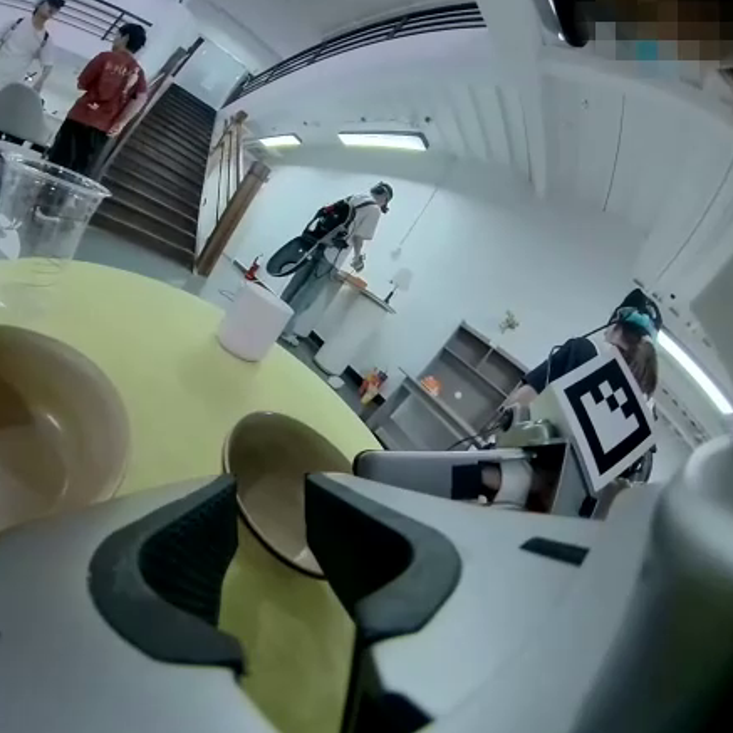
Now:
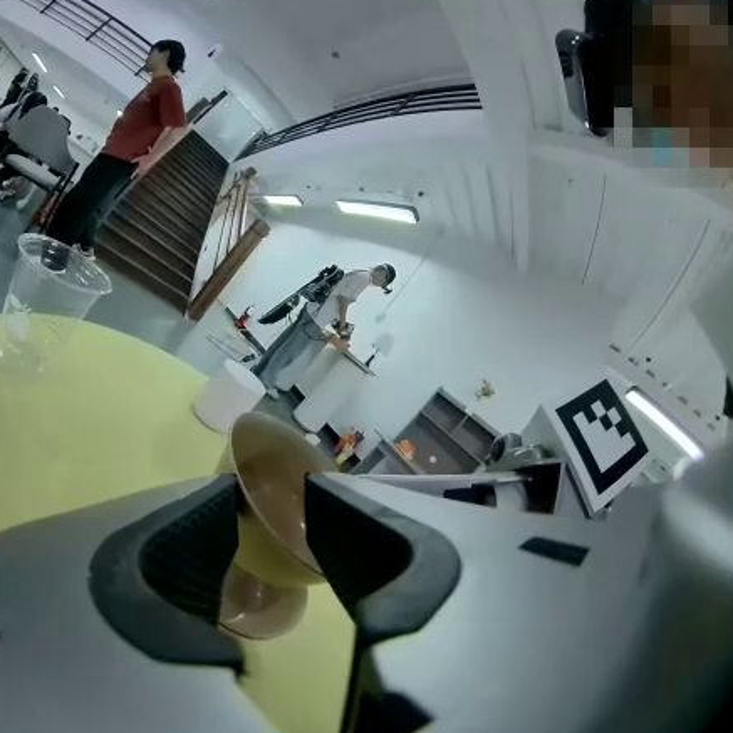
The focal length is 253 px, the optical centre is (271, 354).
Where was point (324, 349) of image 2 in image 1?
[340, 290]
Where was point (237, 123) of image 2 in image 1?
[219, 69]
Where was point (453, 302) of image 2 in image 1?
[471, 232]
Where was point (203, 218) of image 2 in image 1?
[198, 171]
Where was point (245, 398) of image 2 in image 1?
[274, 318]
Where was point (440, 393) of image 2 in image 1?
[463, 327]
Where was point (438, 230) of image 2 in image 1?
[449, 157]
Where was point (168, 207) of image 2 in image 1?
[160, 165]
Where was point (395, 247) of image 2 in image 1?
[404, 178]
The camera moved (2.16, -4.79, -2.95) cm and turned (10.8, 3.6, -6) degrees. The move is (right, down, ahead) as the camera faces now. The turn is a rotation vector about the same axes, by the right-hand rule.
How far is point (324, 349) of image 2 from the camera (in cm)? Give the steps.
Same point in image 1: (340, 290)
Lens distortion: small
Corrected for the turn = (340, 290) rotated by (-10.8, -3.6, 6) degrees = (325, 346)
Parallax in y = 346 - 349 = -3 px, too small to triangulate
Depth ≈ 259.6 cm
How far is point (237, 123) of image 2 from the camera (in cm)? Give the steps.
Same point in image 1: (219, 69)
Lens distortion: too large to triangulate
Depth ≈ 425.1 cm
